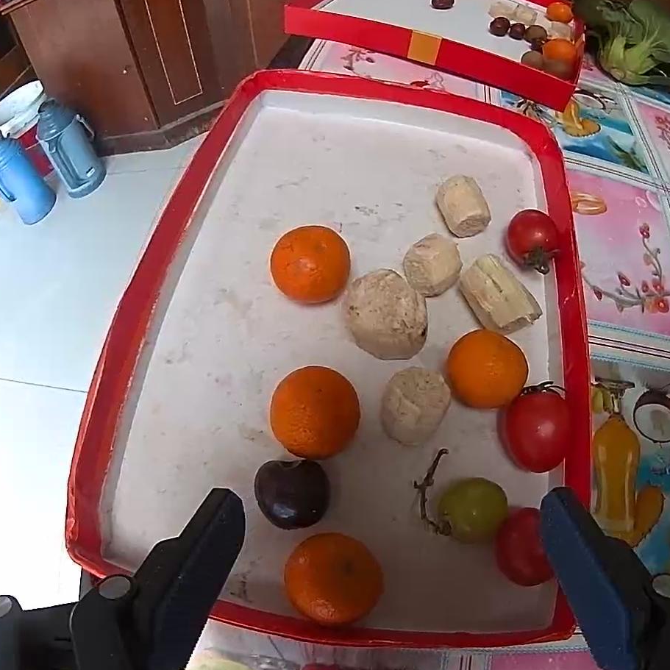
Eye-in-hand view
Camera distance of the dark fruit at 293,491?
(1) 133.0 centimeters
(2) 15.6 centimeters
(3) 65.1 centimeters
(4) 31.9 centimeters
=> 2
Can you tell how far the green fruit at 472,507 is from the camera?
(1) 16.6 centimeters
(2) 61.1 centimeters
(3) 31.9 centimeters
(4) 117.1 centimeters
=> 1
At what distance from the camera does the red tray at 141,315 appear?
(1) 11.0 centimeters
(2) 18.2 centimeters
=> 2
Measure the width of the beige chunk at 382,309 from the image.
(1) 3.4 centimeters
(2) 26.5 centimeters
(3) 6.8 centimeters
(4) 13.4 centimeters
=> 1
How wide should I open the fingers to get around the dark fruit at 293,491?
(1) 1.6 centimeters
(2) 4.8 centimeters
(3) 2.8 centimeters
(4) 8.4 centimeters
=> 3
